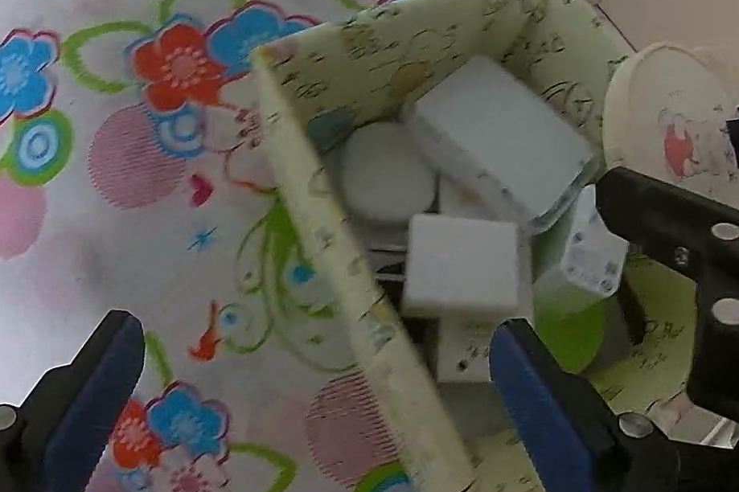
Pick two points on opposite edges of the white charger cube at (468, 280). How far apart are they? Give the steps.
Physical size ≈ 4.1 cm
Endpoints: (465, 320), (474, 218)
Size in the image = √((474 − 465)² + (320 − 218)²) = 102 px
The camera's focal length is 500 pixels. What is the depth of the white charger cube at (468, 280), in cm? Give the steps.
Distance = focal length × physical size / size in the image = 500 × 4.1 / 102 = 20.1 cm
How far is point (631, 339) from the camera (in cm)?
22.1
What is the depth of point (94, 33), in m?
0.299
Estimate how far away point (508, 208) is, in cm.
19.6
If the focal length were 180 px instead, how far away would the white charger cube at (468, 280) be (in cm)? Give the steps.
Distance = focal length × physical size / size in the image = 180 × 4.1 / 102 = 7.2 cm
